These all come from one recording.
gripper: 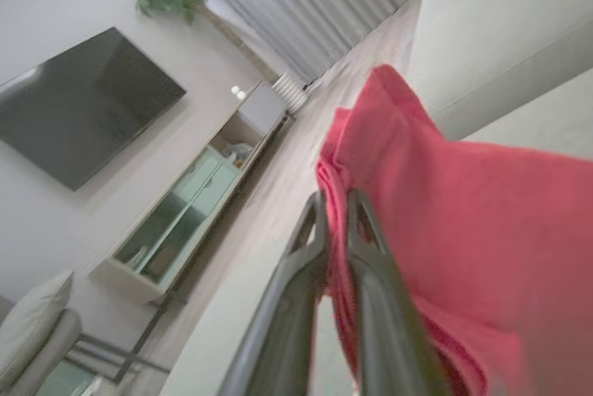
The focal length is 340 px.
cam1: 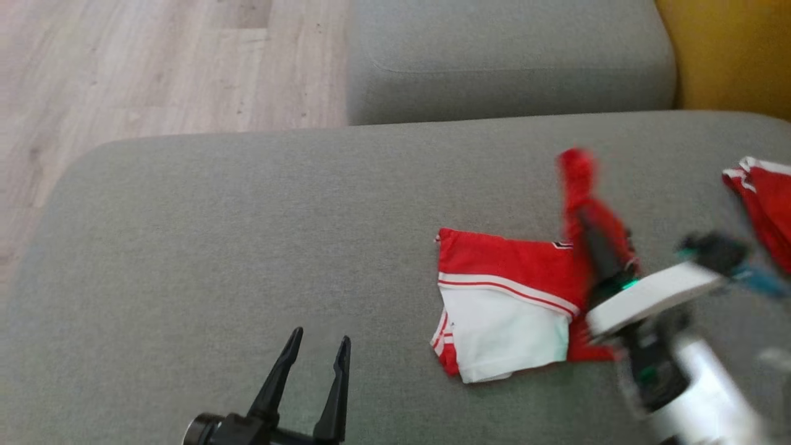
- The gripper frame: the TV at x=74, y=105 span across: 0.7m
